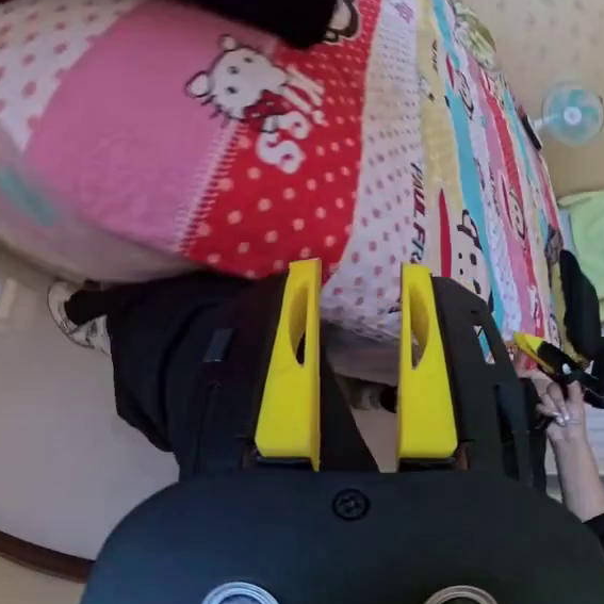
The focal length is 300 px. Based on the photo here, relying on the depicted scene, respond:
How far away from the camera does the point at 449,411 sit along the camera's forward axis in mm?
66

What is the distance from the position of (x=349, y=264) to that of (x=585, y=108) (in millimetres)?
1633

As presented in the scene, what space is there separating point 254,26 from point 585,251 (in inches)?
91.56

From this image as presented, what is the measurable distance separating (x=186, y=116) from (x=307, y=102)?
0.319ft

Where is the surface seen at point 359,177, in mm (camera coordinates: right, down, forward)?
(44, -100, 226)

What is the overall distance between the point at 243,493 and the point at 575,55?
192.7 centimetres

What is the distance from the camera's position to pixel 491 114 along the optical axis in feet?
2.130

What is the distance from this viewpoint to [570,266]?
2.251ft

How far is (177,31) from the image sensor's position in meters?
0.149

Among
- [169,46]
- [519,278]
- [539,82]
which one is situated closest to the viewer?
[169,46]

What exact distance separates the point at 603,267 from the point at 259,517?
2354 mm

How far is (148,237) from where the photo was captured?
174 mm

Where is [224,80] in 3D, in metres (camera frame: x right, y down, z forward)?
(-0.060, -0.146, 0.169)

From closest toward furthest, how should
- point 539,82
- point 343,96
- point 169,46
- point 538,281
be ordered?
point 169,46 → point 343,96 → point 538,281 → point 539,82

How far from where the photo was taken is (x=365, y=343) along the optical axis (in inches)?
12.47

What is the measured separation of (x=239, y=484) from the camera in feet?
0.181

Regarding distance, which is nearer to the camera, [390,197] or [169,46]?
[169,46]

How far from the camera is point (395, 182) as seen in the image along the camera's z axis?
256 millimetres

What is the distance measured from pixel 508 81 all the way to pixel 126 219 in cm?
182.0

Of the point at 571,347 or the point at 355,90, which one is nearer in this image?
the point at 355,90

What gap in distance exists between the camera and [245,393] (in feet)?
0.258

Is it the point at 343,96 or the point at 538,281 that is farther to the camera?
the point at 538,281

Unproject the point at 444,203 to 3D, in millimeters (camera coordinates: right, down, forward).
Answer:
(168, -117, 319)
